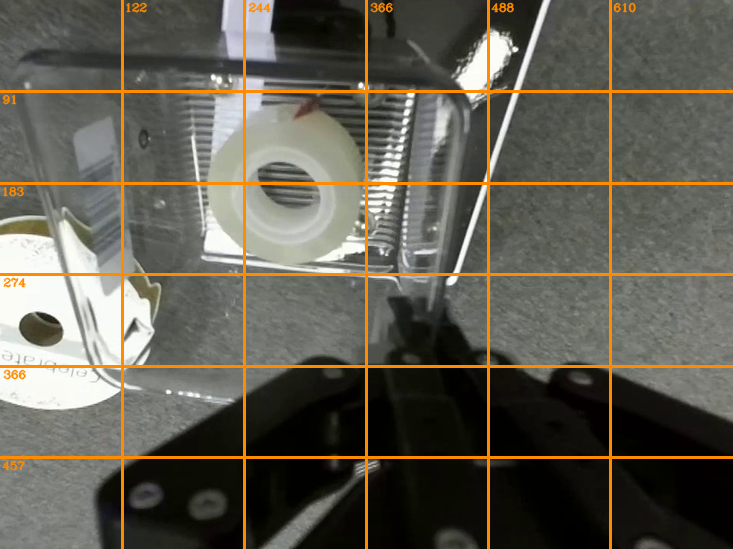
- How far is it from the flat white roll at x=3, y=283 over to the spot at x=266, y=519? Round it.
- Around 0.21 m
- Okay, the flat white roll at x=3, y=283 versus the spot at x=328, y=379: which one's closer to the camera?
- The spot at x=328, y=379
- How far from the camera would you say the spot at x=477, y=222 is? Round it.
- Around 0.29 m
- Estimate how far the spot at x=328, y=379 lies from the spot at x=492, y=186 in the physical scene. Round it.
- Around 0.19 m
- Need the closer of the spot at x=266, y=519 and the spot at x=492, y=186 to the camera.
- The spot at x=266, y=519
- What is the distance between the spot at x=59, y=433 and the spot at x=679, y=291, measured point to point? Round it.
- Around 0.36 m
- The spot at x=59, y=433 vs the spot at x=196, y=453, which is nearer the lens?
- The spot at x=196, y=453
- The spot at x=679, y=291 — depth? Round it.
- Around 0.33 m
